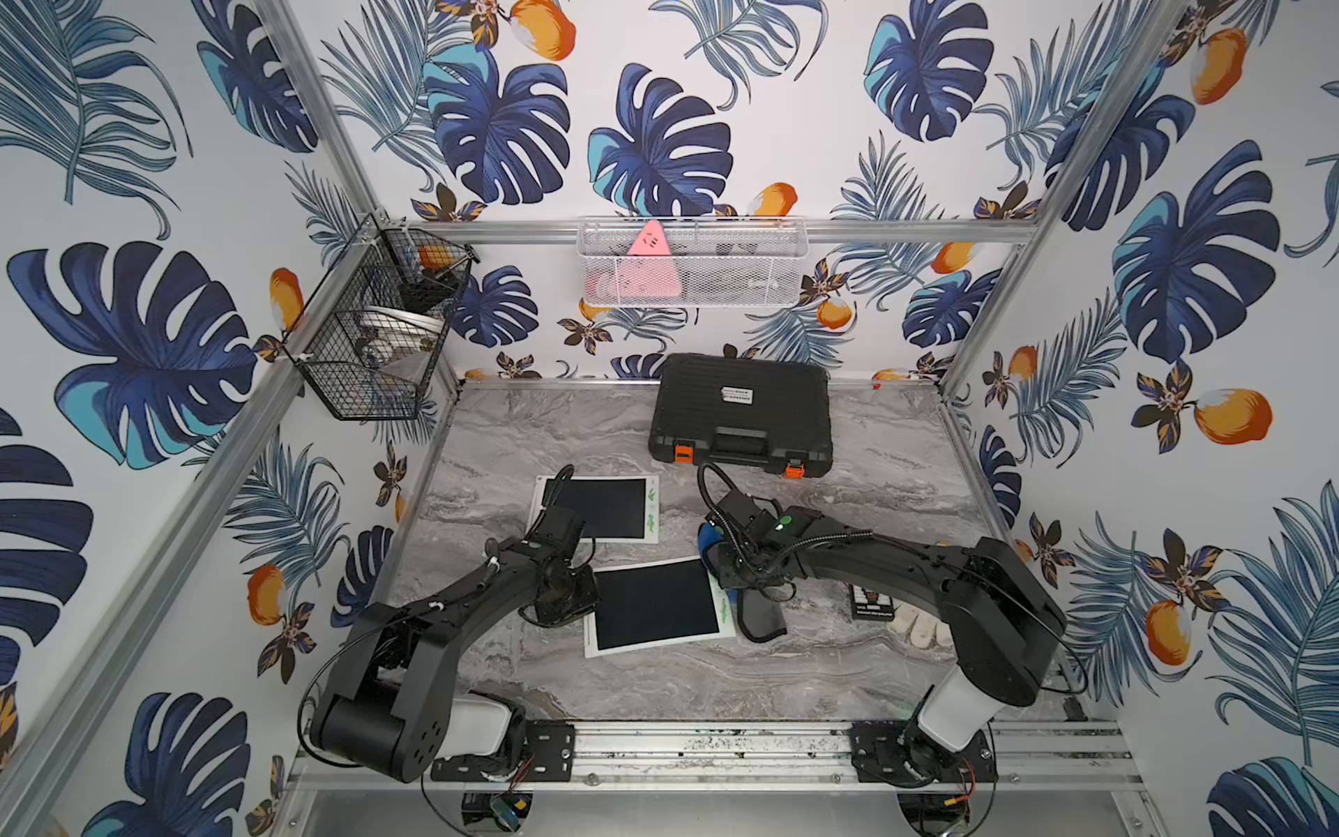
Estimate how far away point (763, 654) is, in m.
0.857
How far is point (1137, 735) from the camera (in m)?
0.777
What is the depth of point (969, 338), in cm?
114.3
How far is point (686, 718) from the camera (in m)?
0.797
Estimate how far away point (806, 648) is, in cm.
86.3
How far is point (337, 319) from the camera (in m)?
0.792
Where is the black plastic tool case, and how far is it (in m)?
(726, 410), 1.109 m
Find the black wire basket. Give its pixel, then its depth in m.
(371, 345), 0.847 m
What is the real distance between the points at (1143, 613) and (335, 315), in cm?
125.8
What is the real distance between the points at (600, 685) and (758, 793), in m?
0.276
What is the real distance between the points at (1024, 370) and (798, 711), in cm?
76.3
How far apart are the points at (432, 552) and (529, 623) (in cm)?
36.8
